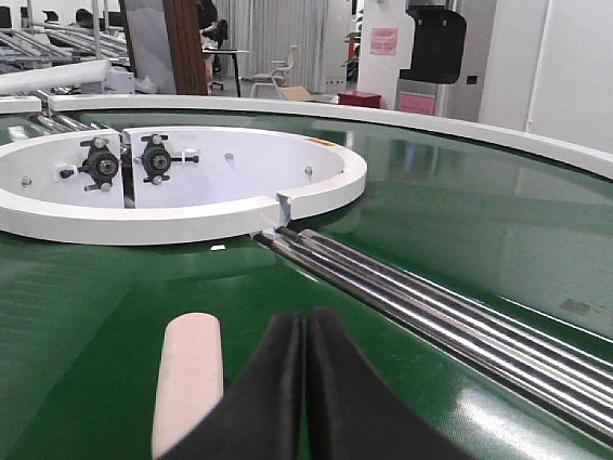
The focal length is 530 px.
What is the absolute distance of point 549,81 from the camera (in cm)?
339.1

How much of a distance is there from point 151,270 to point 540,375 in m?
0.389

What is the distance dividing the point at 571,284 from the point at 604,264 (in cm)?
9.0

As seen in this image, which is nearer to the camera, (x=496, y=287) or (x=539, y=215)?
(x=496, y=287)

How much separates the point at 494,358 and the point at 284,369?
0.408m

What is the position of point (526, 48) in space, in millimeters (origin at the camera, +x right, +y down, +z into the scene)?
(1416, -1173, 3443)

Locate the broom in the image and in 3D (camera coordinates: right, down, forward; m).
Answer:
(187, 384), at (-0.069, 0.090, 0.315)

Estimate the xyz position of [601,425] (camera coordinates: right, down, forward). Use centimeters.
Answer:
(20.7, 13.8, 38.4)

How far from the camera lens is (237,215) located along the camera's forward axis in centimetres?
65.8

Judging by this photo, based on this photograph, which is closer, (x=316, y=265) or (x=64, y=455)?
(x=64, y=455)

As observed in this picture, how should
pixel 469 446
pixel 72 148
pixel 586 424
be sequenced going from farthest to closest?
1. pixel 72 148
2. pixel 586 424
3. pixel 469 446

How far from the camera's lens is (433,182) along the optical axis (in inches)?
38.97

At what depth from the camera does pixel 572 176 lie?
3.523 feet

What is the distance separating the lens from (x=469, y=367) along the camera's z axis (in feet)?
1.451

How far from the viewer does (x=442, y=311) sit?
0.528 meters

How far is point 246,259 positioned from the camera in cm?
61.8

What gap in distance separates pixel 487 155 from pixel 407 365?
0.905m

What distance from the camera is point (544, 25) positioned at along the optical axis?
10.956 ft
